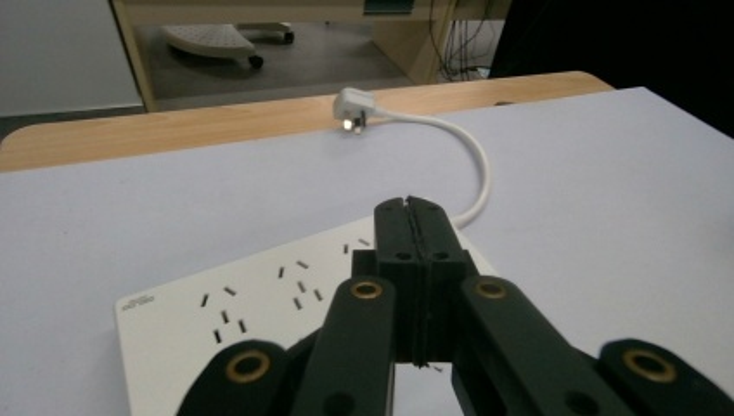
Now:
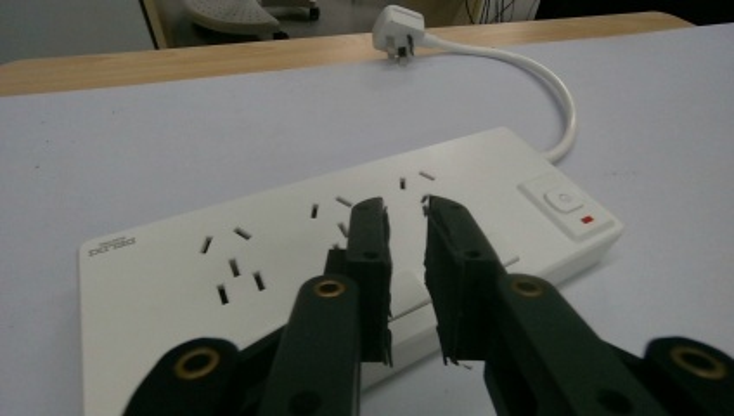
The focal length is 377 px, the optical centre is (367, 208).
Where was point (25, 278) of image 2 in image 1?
[67, 324]
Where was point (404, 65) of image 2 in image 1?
[358, 133]
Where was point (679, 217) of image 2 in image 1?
[554, 265]
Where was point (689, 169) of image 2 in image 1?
[571, 224]
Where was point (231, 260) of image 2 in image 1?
[222, 311]
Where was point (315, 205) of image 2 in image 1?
[282, 267]
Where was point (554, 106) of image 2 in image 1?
[476, 170]
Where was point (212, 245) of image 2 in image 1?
[208, 300]
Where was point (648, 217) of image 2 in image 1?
[532, 265]
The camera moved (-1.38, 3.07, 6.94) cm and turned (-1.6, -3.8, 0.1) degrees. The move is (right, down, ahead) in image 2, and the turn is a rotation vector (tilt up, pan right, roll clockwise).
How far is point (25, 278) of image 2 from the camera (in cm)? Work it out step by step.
Match in image 1: (67, 324)
Lens distortion: small
Corrected for the turn = (67, 324) rotated by (1.6, 3.8, -0.1) degrees = (108, 308)
Disparity in x = 108 - 25 = 83 px
Pixels from centre = 108 - 367 = -259 px
Depth = (focal length * move right - pixels from centre * move ahead) / disparity = (377 * (-1.38) - (-259) * 6.94) / 83 = (-520.26 - (-1797.46)) / 83 = 1277.2 / 83 = 15.4 cm
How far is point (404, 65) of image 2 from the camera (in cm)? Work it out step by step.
Match in image 1: (358, 133)
Lens distortion: small
Corrected for the turn = (358, 133) rotated by (1.6, 3.8, -0.1) degrees = (383, 122)
Disparity in y = 122 - 65 = 57 px
Pixels from centre = 122 - 208 = -86 px
Depth = (focal length * move down - pixels from centre * move ahead) / disparity = (377 * 3.07 - (-86) * 6.94) / 57 = (1157.39 - (-596.84)) / 57 = 1754.23 / 57 = 30.8 cm
